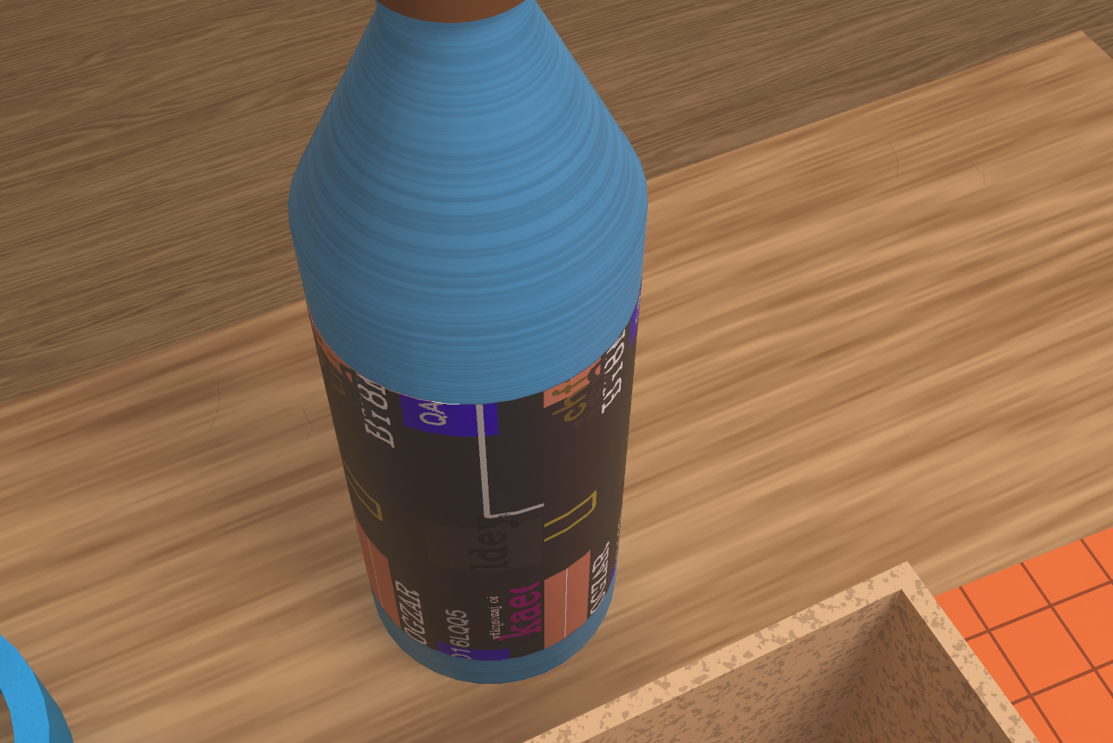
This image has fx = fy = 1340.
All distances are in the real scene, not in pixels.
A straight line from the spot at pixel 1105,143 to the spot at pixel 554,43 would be 32.1 cm long.
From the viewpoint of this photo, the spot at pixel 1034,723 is 34.9 cm away.
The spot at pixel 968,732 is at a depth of 23.4 cm.
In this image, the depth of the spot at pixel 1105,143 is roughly 47.9 cm.
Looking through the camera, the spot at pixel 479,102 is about 21.6 cm away.
